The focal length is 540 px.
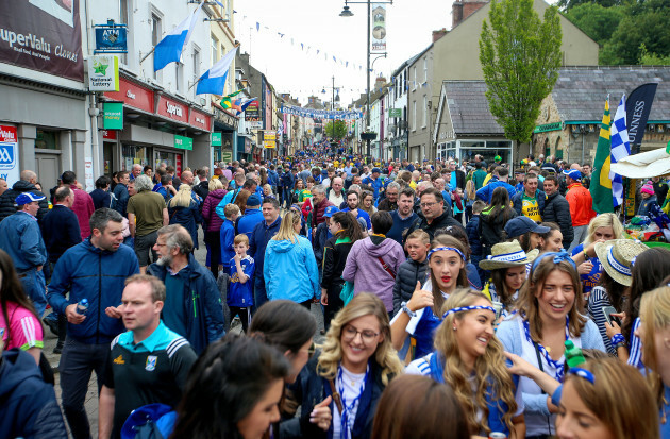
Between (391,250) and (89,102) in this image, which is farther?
(89,102)

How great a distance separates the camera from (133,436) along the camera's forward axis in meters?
2.65

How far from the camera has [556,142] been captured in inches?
955

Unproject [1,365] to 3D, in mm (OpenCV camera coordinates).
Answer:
(-1428, 624, 2314)

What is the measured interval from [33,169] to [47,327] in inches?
142

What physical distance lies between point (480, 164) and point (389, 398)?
15127 mm

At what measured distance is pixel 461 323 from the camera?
2.86m

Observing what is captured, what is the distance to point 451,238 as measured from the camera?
4.19 meters

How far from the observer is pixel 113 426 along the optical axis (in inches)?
131

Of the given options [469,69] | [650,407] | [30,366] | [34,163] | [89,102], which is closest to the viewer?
[650,407]

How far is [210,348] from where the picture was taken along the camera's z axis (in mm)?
2129

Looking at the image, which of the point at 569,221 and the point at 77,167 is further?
the point at 77,167

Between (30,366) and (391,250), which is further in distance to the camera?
(391,250)

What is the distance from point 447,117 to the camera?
3225 cm

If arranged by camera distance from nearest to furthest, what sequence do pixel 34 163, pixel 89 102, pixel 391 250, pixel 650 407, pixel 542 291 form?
pixel 650 407
pixel 542 291
pixel 391 250
pixel 34 163
pixel 89 102

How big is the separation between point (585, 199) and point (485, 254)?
299 centimetres

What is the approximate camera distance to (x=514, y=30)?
23.1 metres

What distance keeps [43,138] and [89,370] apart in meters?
8.34

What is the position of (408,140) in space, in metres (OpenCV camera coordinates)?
(6.10, -6.49, 44.59)

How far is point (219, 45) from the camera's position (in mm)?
27188

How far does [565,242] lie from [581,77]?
20.7 m

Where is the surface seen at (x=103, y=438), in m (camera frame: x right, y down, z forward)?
(-1.43, 1.35, 3.34)

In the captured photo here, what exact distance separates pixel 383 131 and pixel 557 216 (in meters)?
54.7
